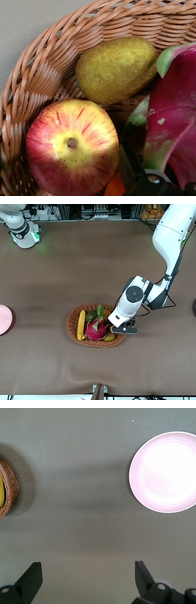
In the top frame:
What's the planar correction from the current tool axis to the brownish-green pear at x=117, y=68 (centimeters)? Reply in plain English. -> The horizontal and vertical correction to target the brownish-green pear at x=117, y=68 is 4.1 cm to the right and 6.9 cm up.
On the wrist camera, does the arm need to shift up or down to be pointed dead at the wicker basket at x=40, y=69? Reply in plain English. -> In the camera picture, the vertical way to aim at the wicker basket at x=40, y=69 is up.
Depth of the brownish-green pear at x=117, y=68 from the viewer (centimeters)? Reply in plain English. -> From the lens, the brownish-green pear at x=117, y=68 is about 15.6 cm away.
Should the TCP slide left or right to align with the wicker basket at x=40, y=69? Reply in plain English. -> To bring the tool in line with the wicker basket at x=40, y=69, nudge it left.
